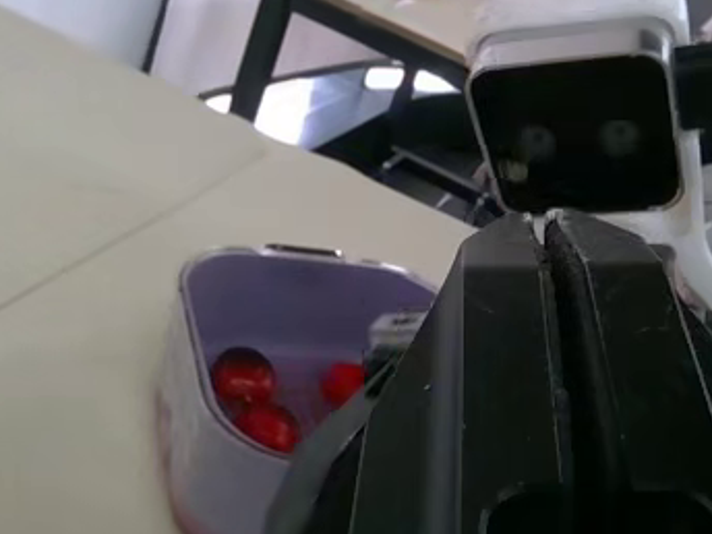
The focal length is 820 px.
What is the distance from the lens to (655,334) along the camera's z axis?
2.59 inches

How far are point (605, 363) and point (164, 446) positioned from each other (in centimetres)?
35.0

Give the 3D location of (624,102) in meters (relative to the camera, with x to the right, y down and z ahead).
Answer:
(0.054, -0.033, 0.157)

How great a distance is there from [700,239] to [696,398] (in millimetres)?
130

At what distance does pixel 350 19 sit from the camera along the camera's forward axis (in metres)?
1.347

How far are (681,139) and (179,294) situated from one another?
0.845 feet

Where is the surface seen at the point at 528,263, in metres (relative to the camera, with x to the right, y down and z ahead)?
(0.016, 0.000, 0.076)

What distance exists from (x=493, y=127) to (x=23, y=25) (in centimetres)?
71.6

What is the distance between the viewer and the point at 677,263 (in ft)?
0.588

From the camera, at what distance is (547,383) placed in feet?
0.204

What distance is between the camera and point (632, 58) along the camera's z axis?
150 mm

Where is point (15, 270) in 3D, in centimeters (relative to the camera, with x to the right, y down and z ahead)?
(-18.3, 0.0, 47.1)

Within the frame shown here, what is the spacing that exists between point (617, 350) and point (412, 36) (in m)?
1.319

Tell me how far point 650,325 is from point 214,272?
362 millimetres

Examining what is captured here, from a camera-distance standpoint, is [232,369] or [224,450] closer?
[224,450]

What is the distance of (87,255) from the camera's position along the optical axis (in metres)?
0.501

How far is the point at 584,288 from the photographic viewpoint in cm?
7.1

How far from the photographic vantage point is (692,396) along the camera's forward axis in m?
0.061

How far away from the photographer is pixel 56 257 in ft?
1.605
